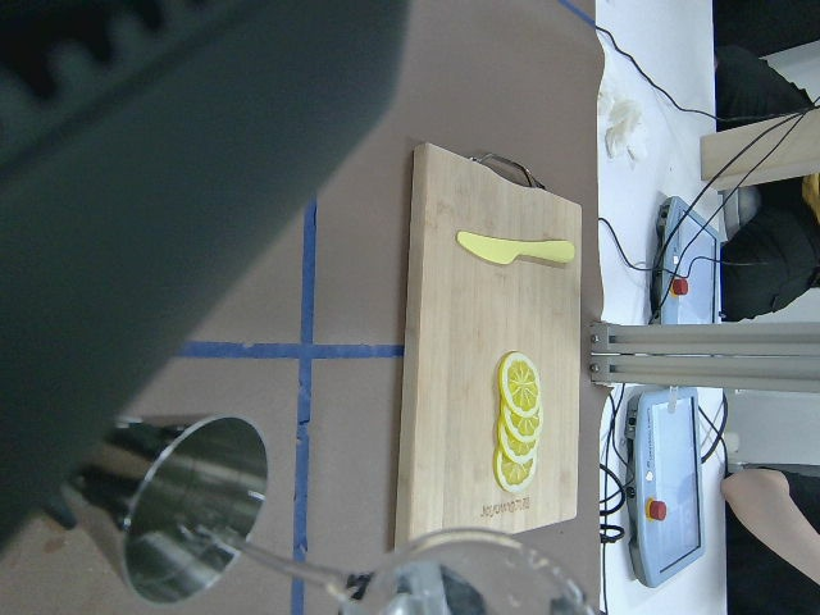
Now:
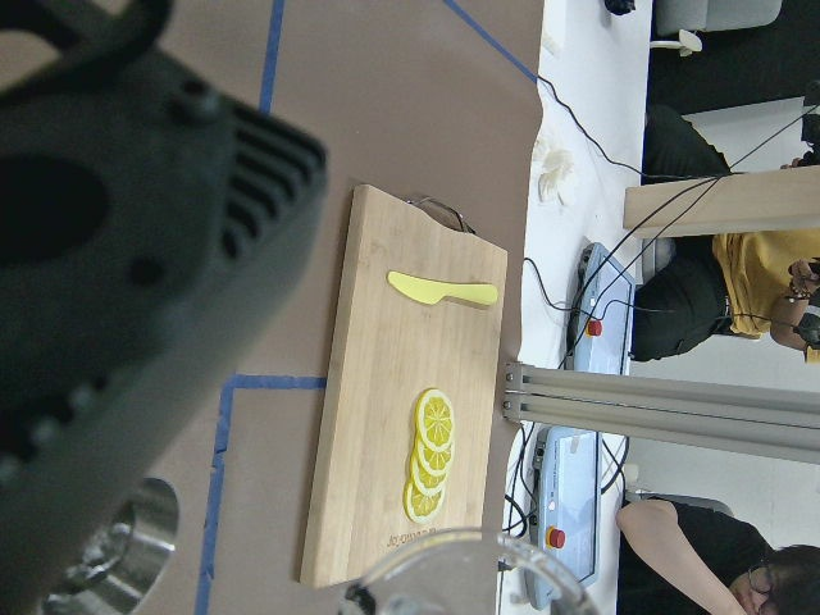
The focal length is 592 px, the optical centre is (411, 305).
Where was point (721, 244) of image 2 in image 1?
[813, 188]
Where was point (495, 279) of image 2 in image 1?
[570, 236]
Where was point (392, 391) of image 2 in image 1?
[472, 356]
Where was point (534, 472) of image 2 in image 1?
[628, 442]
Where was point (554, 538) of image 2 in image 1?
[654, 510]
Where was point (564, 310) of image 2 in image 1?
[645, 270]
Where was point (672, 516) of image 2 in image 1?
[782, 487]
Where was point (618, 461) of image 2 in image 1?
[717, 429]
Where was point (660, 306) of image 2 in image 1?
[749, 259]
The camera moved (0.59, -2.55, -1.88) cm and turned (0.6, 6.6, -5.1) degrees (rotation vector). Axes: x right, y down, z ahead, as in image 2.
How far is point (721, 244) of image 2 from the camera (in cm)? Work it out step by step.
Same point in image 1: (813, 188)
Lens distortion: small
Corrected for the turn = (813, 188) rotated by (-0.6, -6.6, 5.1) degrees = (727, 233)
Parallax in y = 233 - 244 = -11 px
Pixels from centre = 233 - 305 = -72 px
Depth = (focal length · move down - pixels from centre · move ahead) / parallax = (592 · (-2.55) - (-72) · (-1.88)) / (-11) = (-1509.6 - 135.36) / (-11) = -1644.96 / (-11) = 149.5 cm
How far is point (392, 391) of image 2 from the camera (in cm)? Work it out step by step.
Same point in image 1: (472, 356)
Lens distortion: small
Corrected for the turn = (472, 356) rotated by (-0.6, -6.6, 5.1) degrees = (399, 364)
Parallax in y = 364 - 391 = -27 px
Pixels from centre = 364 - 305 = 59 px
Depth = (focal length · move down - pixels from centre · move ahead) / parallax = (592 · (-2.55) - 59 · (-1.88)) / (-27) = (-1509.6 - (-110.92)) / (-27) = -1398.68 / (-27) = 51.8 cm
